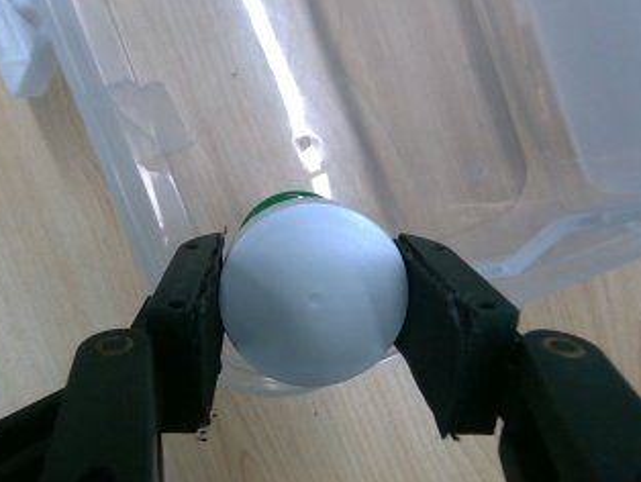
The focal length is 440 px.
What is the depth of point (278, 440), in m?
0.227
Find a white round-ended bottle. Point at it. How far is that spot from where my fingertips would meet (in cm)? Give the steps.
Where the fingertips would meet: pixel (305, 274), depth ≈ 11.2 cm
White round-ended bottle: pixel (313, 293), depth ≈ 8.8 cm
Forward = object depth - fingertip depth = 8.8 - 11.2 = -2.4 cm
Right of the fingertips ≈ 0.0 cm
Down from the fingertips ≈ 0.2 cm
Straight-line distance = sqrt(forward^2 + right^2 + down^2) = sqrt((-2.4)^2 + 0.0^2 + 0.2^2) = 2.4 cm
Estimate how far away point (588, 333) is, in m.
0.235
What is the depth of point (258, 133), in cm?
22.0
